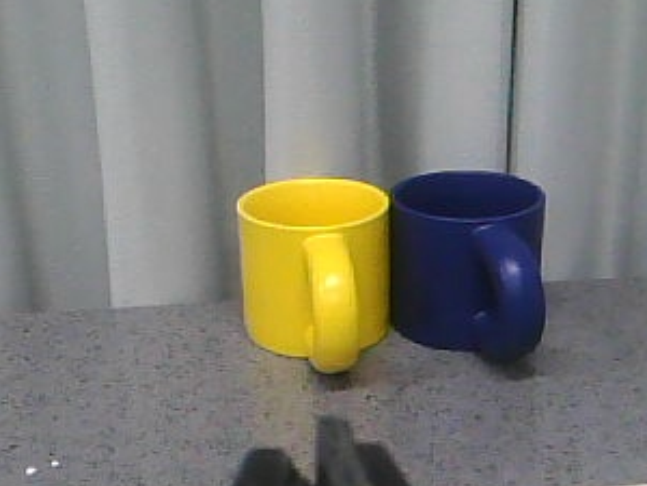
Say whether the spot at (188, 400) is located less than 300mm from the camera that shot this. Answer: Nope.
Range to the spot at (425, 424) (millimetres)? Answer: 531mm.
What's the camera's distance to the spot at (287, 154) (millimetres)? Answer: 650mm.
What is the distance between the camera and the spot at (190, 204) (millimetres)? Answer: 666mm.
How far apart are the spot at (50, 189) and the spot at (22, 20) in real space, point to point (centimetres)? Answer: 10.5cm.
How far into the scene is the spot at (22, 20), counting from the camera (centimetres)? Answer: 64.0cm.
